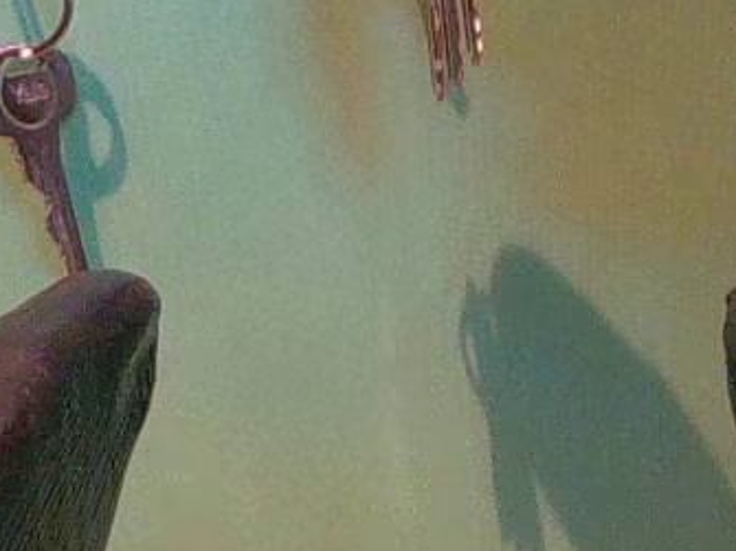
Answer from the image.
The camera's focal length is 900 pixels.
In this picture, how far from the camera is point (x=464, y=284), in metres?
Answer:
0.243
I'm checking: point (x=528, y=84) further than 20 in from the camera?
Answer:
nope
